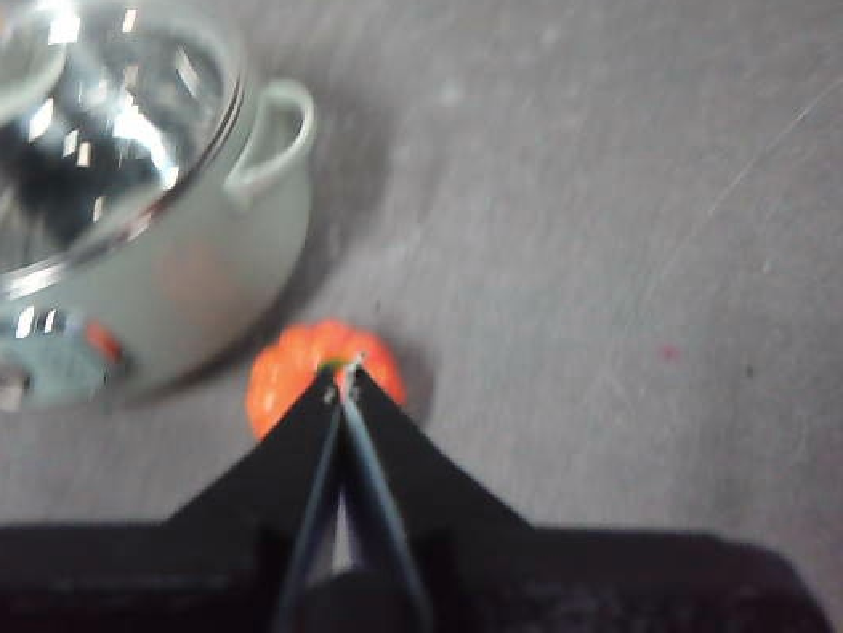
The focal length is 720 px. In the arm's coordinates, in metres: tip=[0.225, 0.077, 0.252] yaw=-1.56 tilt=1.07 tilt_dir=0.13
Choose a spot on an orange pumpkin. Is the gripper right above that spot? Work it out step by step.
Orange pumpkin: at (286, 367)
Going straight down, the gripper lands: below the picture
Offset right in the picture ≈ -0.067 m
Offset up in the picture ≈ 0.118 m
Picture right, in the arm's axes = (cos(yaw), sin(yaw)) = (cos(-1.56), sin(-1.56)) = (0.011, -1.000)
Picture up, in the arm's axes = (-sin(yaw), cos(yaw)) = (1.000, 0.011)
Move = offset right · picture right + offset up · picture up = -0.067 · (0.011, -1.000) + 0.118 · (1.000, 0.011) = (0.117, 0.068) m
Goal = tip + move = (0.225, 0.077) + (0.117, 0.068) = (0.342, 0.145) m
Distance to move = √(0.117² + 0.068²) = 0.135 m
Lined up (within 0.02 m)? 0.135 ≥ 0.02, so no
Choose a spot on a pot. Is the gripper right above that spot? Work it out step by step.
Pot: at (76, 199)
Going straight down, the gripper lands: below the picture
Offset right in the picture ≈ -0.232 m
Offset up in the picture ≈ 0.279 m
Picture right, in the arm's axes = (cos(yaw), sin(yaw)) = (cos(-1.56), sin(-1.56)) = (0.011, -1.000)
Picture up, in the arm's axes = (-sin(yaw), cos(yaw)) = (1.000, 0.011)
Move = offset right · picture right + offset up · picture up = -0.232 · (0.011, -1.000) + 0.279 · (1.000, 0.011) = (0.276, 0.235) m
Goal = tip + move = (0.225, 0.077) + (0.276, 0.235) = (0.501, 0.312) m
Distance to move = √(0.276² + 0.235²) = 0.362 m
Lined up (within 0.02 m)? 0.362 ≥ 0.02, so no
